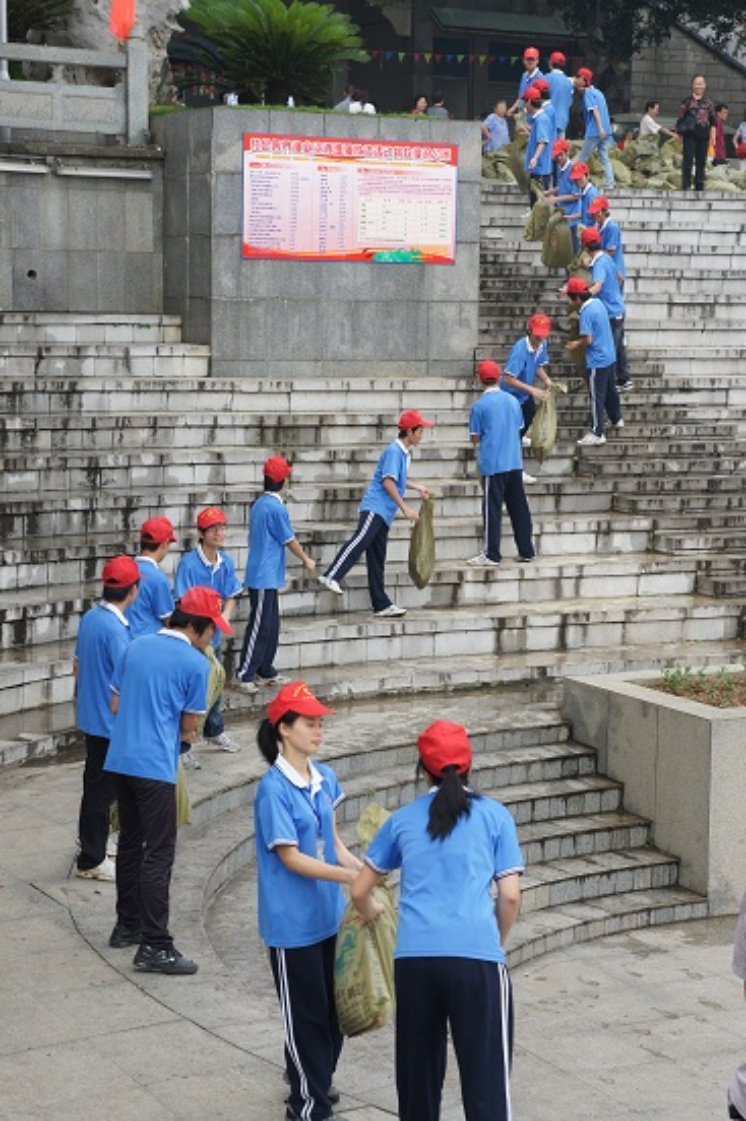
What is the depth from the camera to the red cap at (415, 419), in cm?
1830.0
